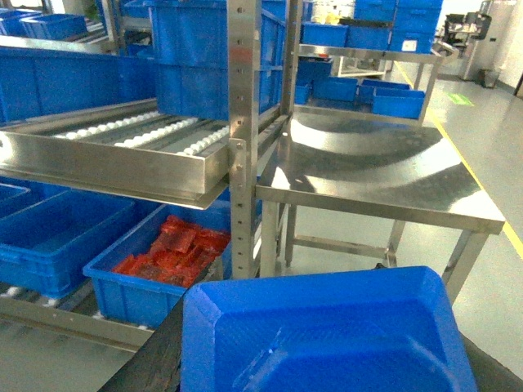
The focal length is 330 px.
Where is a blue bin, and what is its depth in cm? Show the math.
Position in the image: (365, 330)
Endpoints: (183, 329), (457, 329)
Size in pixels = 457 - 183 = 274 px
Physical size ≈ 5.7 cm
Depth = focal length * physical size / size in pixels = 330 * 5.7 / 274 = 6.9 cm
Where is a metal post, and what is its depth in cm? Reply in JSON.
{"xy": [243, 12], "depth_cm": 56.4}
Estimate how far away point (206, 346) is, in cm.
6.8
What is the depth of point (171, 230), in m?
1.24
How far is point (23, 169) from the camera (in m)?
0.67
